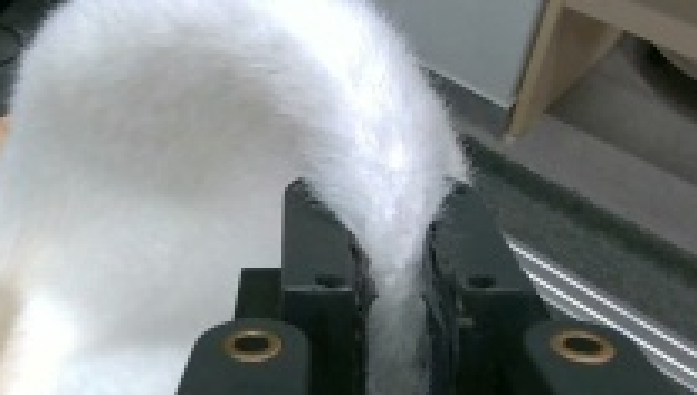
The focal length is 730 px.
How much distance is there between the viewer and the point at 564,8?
1.404 m

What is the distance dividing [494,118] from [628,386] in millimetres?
1557

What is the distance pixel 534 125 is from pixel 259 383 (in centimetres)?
163.1

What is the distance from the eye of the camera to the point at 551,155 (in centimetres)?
156.0

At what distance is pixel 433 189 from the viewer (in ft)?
0.338

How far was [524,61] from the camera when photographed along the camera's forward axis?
1.479 metres

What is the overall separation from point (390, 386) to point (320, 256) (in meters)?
0.019

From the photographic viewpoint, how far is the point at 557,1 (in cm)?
137.4

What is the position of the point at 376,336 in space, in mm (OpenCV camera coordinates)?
(3, 17, 92)

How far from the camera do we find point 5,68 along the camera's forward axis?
5.231 ft

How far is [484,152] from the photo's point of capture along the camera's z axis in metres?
1.552

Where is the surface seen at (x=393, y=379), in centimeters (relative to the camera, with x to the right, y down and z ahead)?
(0.6, 2.3, 9.2)

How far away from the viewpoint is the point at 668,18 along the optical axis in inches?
50.14

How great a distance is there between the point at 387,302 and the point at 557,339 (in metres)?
0.026

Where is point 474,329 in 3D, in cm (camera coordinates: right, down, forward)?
(1.3, 1.4, 7.9)

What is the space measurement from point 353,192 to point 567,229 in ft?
4.499

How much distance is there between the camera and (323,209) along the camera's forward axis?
0.334 ft
